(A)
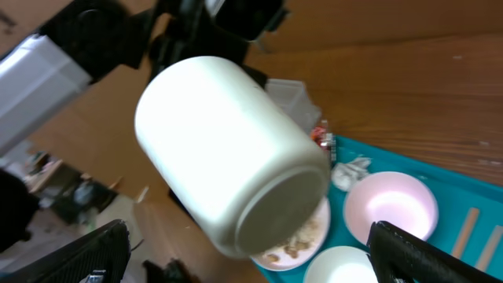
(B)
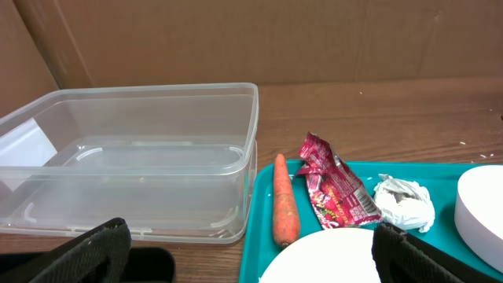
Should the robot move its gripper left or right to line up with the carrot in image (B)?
right
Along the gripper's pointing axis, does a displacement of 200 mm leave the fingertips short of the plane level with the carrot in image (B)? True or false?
false
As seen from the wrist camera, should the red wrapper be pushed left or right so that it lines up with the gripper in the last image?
left
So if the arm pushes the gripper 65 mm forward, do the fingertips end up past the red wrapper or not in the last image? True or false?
false
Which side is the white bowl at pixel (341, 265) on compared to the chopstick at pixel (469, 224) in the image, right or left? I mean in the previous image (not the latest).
left
